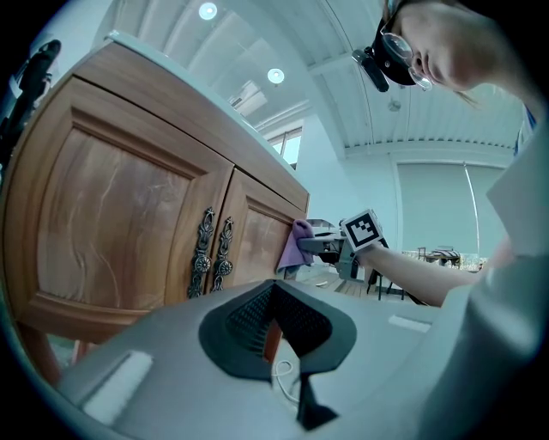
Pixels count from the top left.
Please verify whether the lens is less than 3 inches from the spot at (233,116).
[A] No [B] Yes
A
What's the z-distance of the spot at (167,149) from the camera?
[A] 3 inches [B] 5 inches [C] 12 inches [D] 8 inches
B
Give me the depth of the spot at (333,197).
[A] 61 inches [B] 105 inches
B
